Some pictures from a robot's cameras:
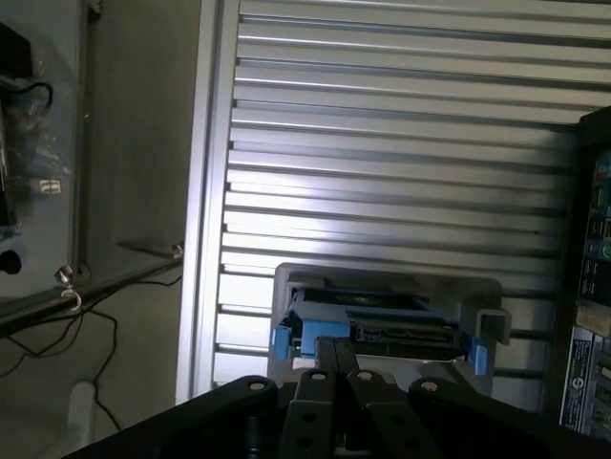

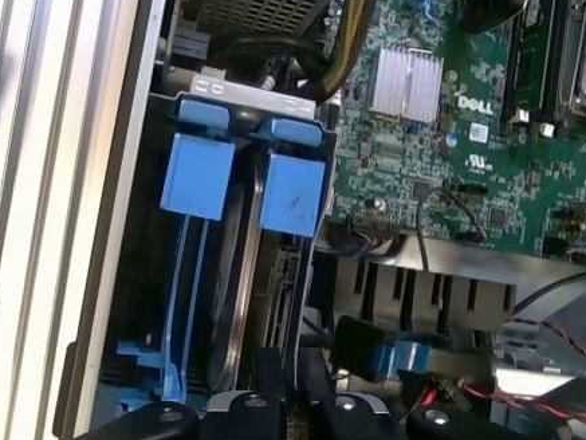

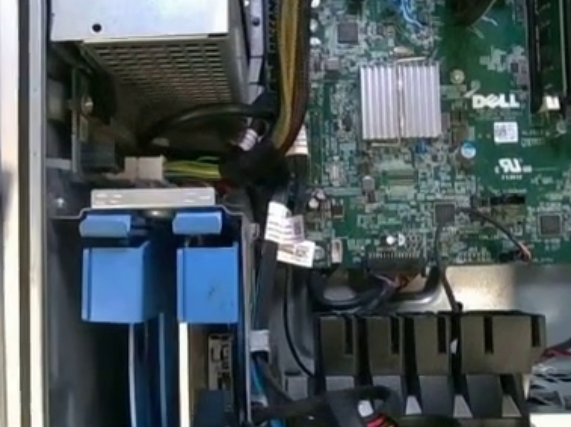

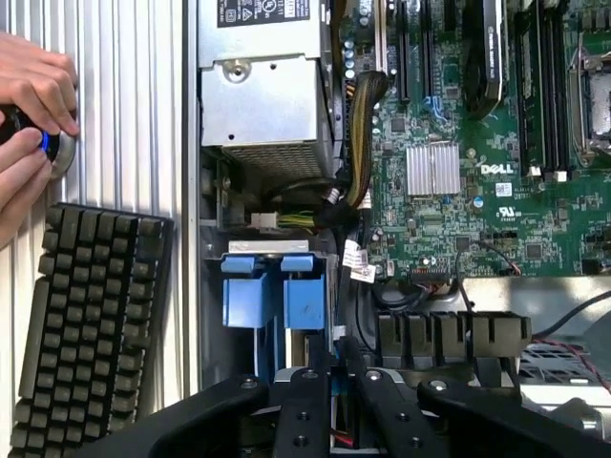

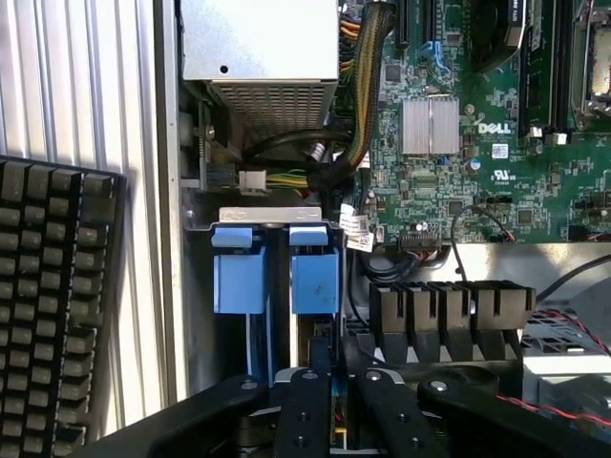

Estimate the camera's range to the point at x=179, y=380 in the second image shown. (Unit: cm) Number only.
20.3
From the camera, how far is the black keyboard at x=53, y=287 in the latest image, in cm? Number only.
28.9
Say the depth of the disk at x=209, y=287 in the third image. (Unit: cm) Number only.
20.7
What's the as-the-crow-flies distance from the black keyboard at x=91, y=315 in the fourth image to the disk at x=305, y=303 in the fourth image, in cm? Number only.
25.5
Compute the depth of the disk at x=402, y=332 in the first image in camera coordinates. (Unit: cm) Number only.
21.1
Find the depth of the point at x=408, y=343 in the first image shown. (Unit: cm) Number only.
20.8
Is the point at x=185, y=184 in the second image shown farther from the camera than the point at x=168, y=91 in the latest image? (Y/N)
Y
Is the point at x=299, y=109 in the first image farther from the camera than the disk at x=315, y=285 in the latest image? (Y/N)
Y
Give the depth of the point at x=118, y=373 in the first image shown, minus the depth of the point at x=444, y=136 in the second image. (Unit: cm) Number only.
88.0
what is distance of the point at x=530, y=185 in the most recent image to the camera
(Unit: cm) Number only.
30.5
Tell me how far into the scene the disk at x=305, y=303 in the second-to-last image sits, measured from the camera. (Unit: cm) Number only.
20.3
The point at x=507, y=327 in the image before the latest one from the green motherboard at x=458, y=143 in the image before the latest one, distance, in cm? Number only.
16.2
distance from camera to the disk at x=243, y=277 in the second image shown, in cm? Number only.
19.0
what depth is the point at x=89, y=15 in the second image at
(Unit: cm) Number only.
31.6
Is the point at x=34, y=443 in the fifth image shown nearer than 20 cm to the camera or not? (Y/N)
N
